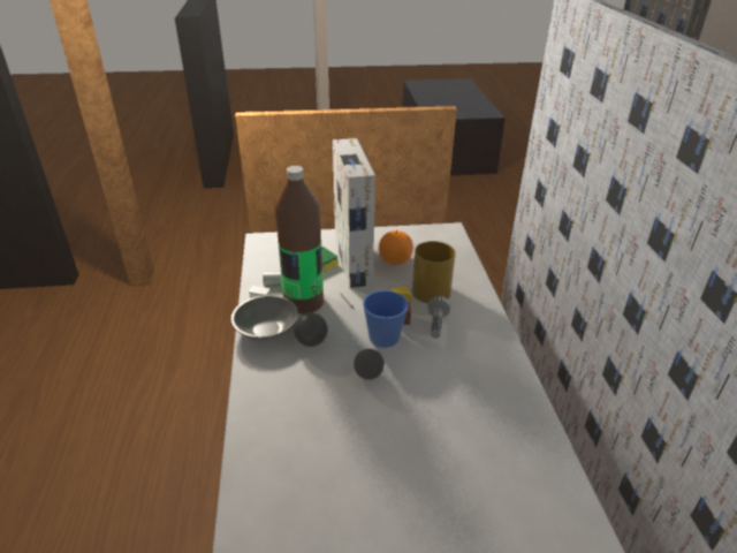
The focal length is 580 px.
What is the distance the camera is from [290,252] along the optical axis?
3.707ft

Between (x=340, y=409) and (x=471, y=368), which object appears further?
(x=471, y=368)

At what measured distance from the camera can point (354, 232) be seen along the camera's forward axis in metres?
1.210

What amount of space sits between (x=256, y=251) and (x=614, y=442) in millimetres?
892

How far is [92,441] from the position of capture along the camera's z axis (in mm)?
1849

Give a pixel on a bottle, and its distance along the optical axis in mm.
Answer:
(299, 243), 1116 mm

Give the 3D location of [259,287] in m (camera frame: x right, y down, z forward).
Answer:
(-0.237, 0.024, 1.258)

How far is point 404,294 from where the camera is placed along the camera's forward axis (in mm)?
1223

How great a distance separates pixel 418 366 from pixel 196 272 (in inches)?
69.89

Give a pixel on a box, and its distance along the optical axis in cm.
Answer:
(354, 211), 118.2 cm

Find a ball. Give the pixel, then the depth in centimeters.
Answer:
(369, 364), 102.8 centimeters

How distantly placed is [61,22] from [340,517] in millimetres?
1876

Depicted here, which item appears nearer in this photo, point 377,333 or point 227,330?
point 377,333

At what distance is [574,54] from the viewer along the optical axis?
3.861 feet

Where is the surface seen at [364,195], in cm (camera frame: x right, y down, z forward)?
(-0.8, -16.4, 116.6)

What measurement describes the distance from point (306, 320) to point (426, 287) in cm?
28.0

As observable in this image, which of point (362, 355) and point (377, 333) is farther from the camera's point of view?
point (377, 333)

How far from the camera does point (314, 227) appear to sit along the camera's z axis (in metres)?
1.114

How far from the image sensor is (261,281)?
1311 millimetres

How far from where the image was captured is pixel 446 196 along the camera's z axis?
1.710m
